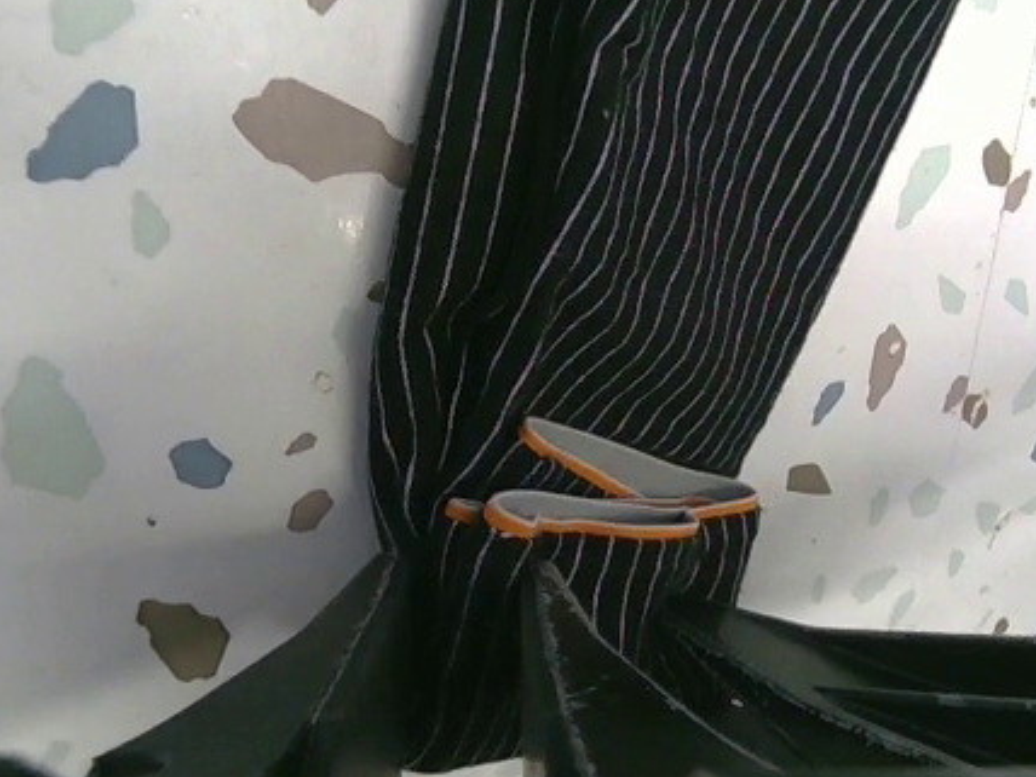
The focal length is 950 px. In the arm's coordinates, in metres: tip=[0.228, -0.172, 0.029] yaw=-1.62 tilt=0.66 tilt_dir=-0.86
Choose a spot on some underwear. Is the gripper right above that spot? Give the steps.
Underwear: pixel (695, 194)
Going straight down, the gripper lands at: (453, 563)
Error right in the picture ~ 0.056 m
Error up in the picture ~ 0.052 m
Picture right, in the arm's axes = (cos(yaw), sin(yaw)) = (cos(-1.62), sin(-1.62)) = (-0.049, -0.999)
Picture up, in the arm's axes = (-sin(yaw), cos(yaw)) = (0.999, -0.049)
Move = error right * picture right + error up * picture up = 0.056 * (-0.049, -0.999) + 0.052 * (0.999, -0.049) = (0.049, -0.058) m
Goal = tip + move = (0.228, -0.172) + (0.049, -0.058) = (0.277, -0.230) m
Length of the move = sqrt(0.049**2 + (-0.058)**2) = 0.076 m
Lined up (within 0.02 m)? 0.076 >= 0.02, so no
